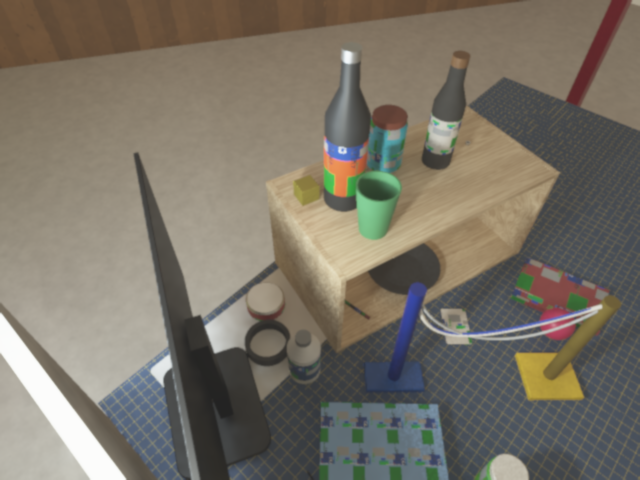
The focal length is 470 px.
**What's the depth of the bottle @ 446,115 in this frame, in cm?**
85.7 cm, roughly.

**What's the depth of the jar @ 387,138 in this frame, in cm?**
87.3 cm, roughly.

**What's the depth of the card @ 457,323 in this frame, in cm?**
101.7 cm, roughly.

